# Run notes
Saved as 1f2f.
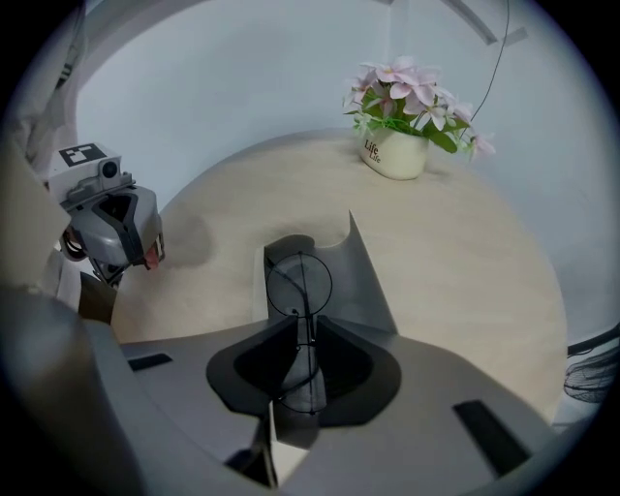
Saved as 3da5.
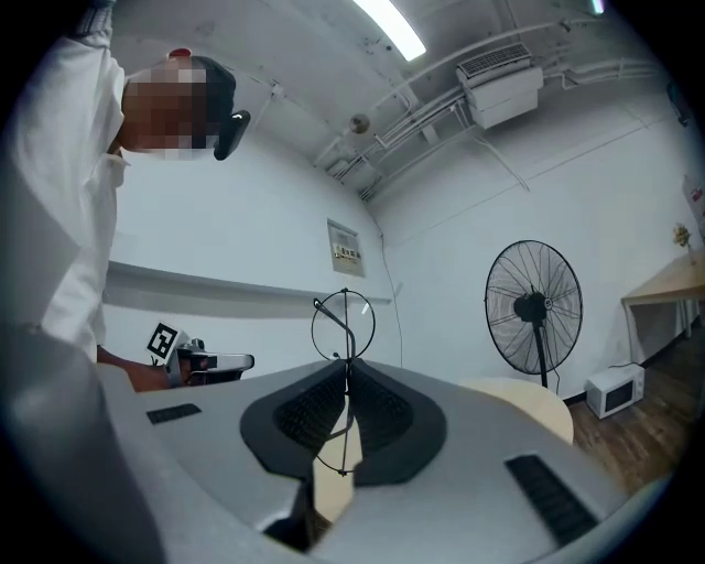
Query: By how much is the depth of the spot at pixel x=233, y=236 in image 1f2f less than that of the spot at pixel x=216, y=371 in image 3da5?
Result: 3 cm
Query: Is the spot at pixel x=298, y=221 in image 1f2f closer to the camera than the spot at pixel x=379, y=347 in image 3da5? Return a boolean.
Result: True
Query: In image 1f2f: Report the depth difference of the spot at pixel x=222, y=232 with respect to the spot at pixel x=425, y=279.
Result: About 5 cm
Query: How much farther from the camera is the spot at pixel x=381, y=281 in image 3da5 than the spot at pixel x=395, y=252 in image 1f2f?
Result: 173 cm
